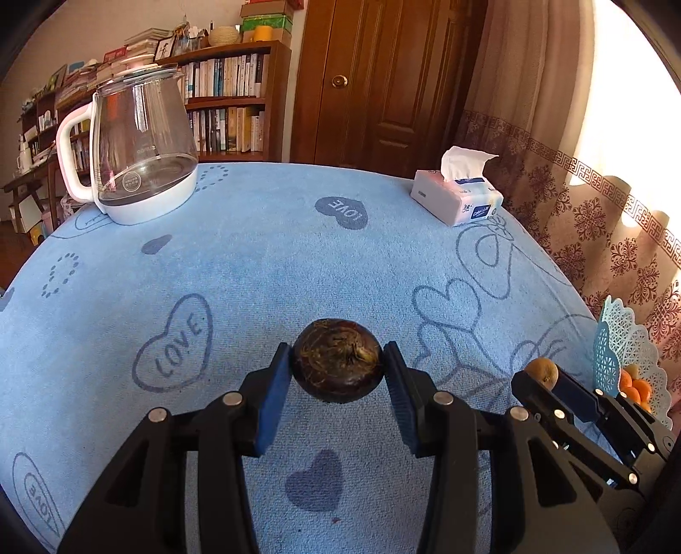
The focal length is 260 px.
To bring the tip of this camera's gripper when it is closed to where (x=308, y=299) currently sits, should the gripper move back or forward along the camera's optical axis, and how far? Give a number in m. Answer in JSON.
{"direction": "forward", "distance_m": 0.068}

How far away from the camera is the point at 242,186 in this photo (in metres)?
0.322

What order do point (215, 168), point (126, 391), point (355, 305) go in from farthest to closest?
point (215, 168)
point (355, 305)
point (126, 391)

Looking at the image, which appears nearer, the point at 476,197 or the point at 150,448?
the point at 150,448

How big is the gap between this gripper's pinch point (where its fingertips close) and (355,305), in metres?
0.074

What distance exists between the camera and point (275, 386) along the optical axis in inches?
3.48

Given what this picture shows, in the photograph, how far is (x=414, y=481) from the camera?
0.111m

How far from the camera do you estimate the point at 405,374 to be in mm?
89

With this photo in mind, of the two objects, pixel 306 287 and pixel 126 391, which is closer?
pixel 126 391

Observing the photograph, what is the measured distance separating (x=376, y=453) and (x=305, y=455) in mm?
39

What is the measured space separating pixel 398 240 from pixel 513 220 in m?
0.285

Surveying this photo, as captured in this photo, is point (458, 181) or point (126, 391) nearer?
point (126, 391)

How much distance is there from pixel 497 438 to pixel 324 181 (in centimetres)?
36.8

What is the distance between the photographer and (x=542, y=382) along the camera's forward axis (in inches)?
4.54

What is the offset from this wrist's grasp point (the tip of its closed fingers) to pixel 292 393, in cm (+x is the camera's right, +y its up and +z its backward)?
(-2.7, -3.2, -1.4)

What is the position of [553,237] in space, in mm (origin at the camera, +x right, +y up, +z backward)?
(662, 134, -591)

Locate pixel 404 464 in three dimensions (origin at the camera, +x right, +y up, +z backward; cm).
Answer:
(3.8, -10.4, -11.9)

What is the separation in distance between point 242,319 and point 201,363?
0.044m

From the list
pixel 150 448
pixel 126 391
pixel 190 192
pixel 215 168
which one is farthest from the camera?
pixel 215 168

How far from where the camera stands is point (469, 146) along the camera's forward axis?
867 mm

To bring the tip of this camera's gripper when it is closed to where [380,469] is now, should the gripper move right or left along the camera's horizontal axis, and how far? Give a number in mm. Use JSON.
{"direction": "right", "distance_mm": 24}

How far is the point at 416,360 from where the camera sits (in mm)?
172

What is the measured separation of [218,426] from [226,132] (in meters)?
1.267

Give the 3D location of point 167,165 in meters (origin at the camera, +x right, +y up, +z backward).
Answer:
(-0.202, 0.137, -0.240)

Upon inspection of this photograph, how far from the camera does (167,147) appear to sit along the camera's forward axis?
23.2 centimetres

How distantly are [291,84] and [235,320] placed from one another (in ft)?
4.120

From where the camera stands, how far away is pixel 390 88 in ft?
3.195
